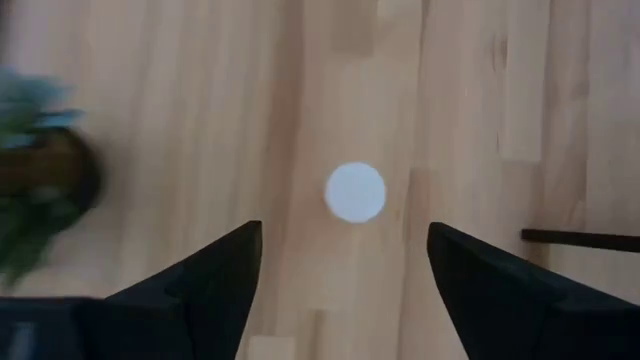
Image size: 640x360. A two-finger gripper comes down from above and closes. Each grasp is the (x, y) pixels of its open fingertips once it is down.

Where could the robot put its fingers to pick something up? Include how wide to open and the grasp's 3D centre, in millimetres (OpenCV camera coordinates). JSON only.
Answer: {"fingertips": [[336, 157], [362, 233]], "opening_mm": 65, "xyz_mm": [22, 9, 264]}

